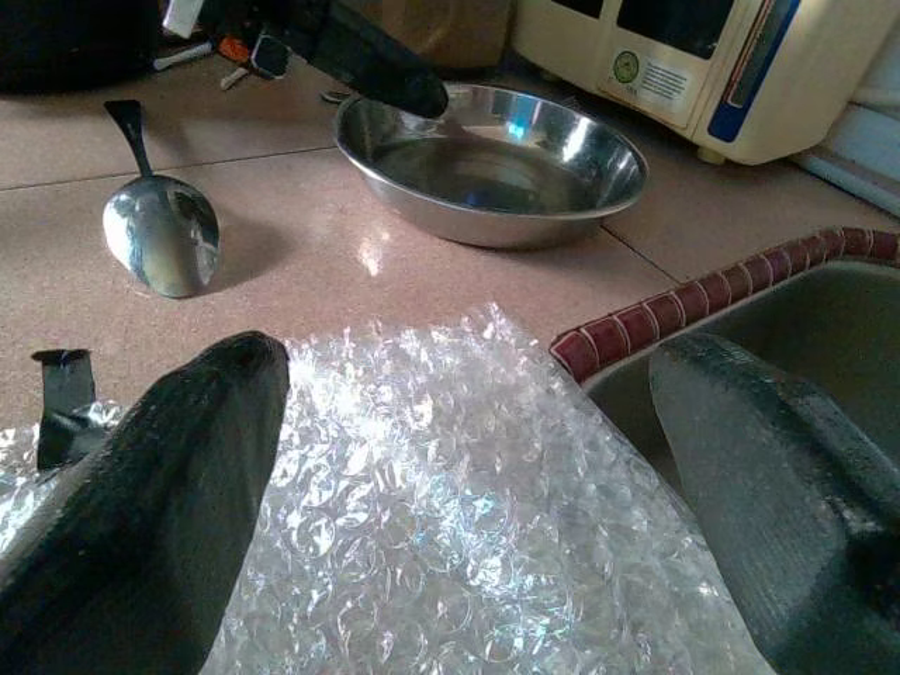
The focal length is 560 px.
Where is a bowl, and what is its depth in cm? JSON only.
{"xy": [513, 169], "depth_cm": 33.3}
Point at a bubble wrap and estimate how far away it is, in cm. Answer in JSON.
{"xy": [460, 519], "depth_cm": 13.1}
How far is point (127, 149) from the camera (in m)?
0.301
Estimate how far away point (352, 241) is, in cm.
26.3
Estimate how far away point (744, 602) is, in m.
0.073
